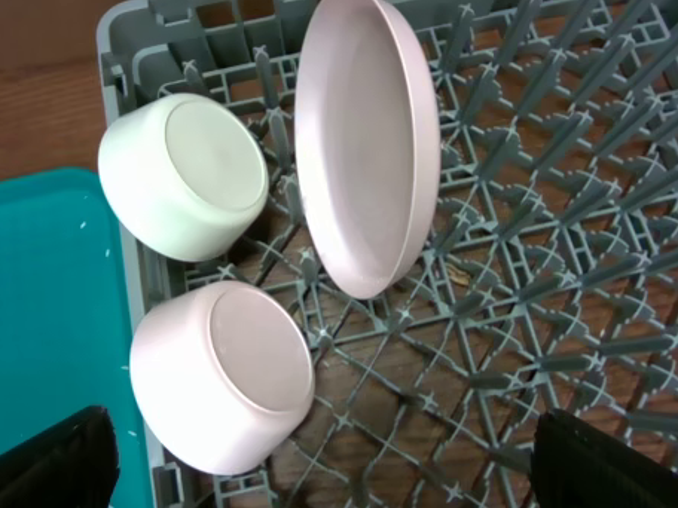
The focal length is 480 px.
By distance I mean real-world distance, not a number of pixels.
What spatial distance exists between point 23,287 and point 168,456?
222 mm

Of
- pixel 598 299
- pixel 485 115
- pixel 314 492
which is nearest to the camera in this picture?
pixel 314 492

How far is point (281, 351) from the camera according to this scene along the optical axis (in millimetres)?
293

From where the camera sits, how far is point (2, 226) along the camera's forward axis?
1.333ft

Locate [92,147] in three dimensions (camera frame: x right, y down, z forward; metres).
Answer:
(-0.224, -0.097, 0.430)

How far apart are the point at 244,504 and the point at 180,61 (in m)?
0.35

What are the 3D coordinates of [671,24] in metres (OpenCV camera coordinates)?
(0.292, -0.202, 0.432)

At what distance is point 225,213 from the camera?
1.016 feet

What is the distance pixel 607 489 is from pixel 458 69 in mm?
412

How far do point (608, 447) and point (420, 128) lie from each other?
0.548ft

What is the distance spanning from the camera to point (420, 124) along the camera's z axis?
218 millimetres

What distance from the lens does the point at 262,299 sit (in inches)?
11.97

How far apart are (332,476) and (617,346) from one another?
229mm

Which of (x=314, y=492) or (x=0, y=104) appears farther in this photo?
(x=0, y=104)

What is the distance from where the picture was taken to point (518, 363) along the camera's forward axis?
0.37 m

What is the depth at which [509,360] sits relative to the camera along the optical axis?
37.0 cm

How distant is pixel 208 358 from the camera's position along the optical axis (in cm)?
24.9

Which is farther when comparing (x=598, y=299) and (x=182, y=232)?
(x=598, y=299)

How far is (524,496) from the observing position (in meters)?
0.35

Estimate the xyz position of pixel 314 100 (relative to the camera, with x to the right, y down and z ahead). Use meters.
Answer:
(-0.018, -0.111, 0.347)

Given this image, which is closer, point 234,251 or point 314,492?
point 314,492

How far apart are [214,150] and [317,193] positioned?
80 mm

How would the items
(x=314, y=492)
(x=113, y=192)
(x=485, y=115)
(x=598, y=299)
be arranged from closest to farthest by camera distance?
(x=113, y=192), (x=314, y=492), (x=598, y=299), (x=485, y=115)
